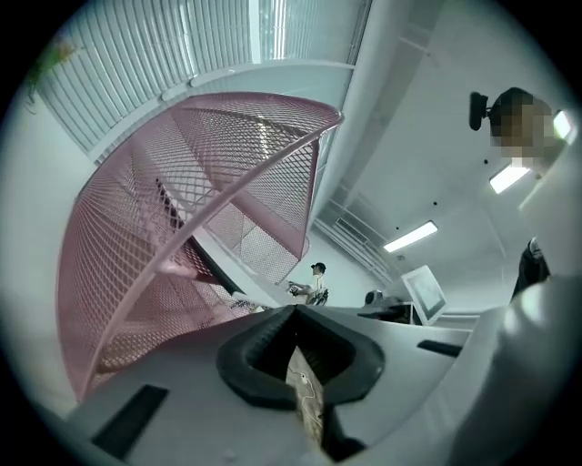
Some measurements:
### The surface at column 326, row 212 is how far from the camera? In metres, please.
3.806

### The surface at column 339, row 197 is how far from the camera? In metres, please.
3.219

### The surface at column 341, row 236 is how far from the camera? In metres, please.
3.318

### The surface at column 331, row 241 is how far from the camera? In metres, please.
3.744

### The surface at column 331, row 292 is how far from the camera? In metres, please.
3.182

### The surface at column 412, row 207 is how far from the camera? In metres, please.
2.025

